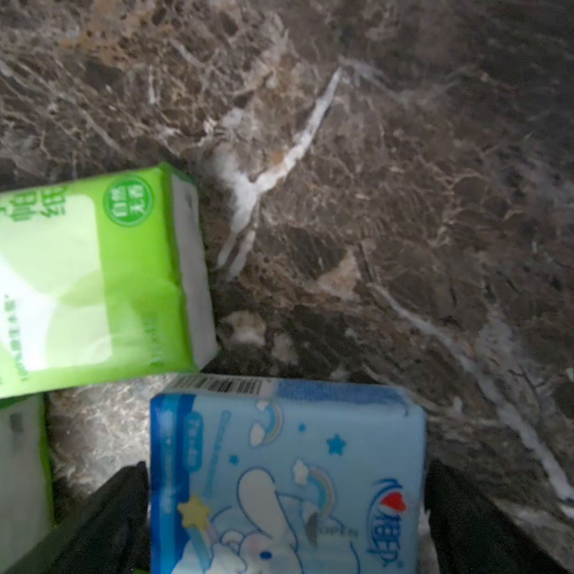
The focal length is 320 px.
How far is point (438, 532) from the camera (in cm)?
8.8
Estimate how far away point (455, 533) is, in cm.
7.9
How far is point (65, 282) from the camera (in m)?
0.081
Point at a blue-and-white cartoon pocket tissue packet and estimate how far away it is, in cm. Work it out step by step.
Location: (289, 465)
Edges: (151, 474), (422, 474)
Size in the image = 422 - 151 = 271 px
Real size ≈ 6.8 cm
Distance = focal length * real size / size in the image = 320 * 6.8 / 271 = 8.0 cm
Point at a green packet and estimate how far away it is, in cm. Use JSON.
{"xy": [59, 278], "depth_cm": 8.1}
